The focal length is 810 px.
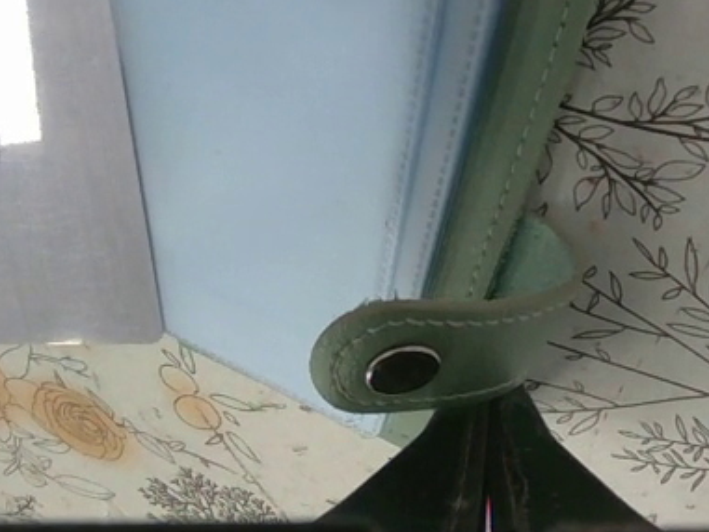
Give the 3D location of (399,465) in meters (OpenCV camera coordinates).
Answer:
(0.006, 0.024, 0.097)

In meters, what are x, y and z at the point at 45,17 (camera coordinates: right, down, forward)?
(-0.044, -0.036, 0.127)

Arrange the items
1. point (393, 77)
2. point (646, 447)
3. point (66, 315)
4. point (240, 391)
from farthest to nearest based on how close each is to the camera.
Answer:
point (240, 391)
point (66, 315)
point (646, 447)
point (393, 77)

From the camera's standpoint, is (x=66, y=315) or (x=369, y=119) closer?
(x=369, y=119)

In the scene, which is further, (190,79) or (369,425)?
(369,425)

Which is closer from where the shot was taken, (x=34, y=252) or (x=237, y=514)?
(x=34, y=252)

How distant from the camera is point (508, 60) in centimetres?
10.1

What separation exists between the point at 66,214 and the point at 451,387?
0.08 m

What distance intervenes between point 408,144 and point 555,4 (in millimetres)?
28

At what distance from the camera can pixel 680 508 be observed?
14.7cm

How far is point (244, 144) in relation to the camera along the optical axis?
0.13 meters

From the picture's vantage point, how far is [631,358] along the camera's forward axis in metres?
0.13

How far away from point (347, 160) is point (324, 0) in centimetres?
2.3

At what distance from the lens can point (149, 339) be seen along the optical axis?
167mm

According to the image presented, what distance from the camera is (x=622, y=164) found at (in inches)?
4.45

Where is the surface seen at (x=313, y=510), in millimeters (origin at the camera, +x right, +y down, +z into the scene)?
(-9, 60, 200)

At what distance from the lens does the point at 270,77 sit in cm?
11.8

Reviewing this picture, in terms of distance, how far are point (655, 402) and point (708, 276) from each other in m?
0.03

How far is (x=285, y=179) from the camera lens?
127 mm

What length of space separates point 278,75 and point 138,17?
2.3 cm

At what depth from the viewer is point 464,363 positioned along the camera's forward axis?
0.10 meters

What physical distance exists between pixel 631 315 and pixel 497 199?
0.108 ft

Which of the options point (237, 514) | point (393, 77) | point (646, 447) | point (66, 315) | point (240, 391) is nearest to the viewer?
point (393, 77)
